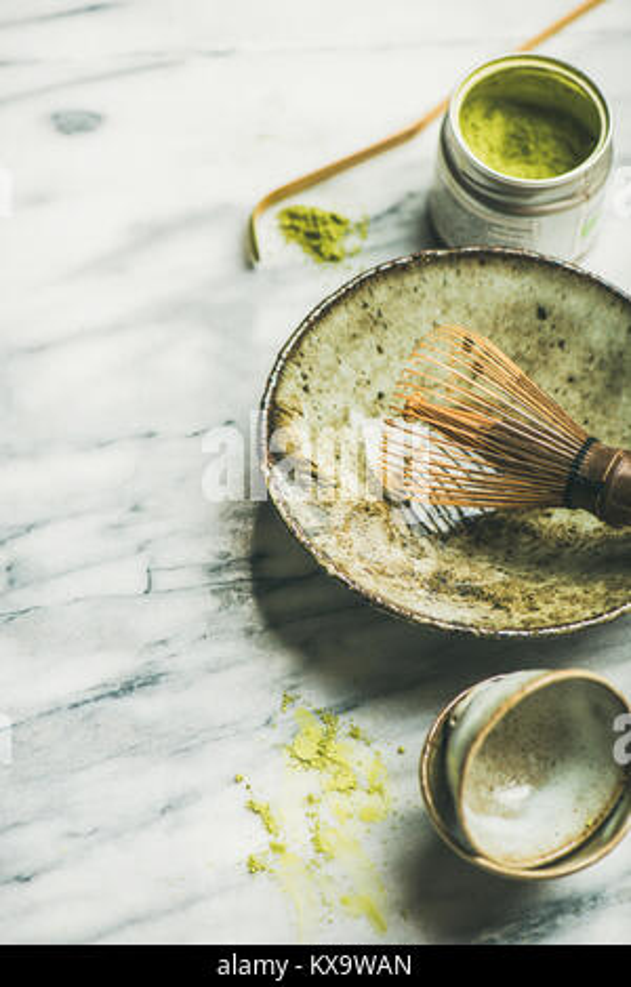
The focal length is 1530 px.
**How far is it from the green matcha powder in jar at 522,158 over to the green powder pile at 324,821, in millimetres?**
243mm

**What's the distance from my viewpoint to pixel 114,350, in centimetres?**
57.1cm

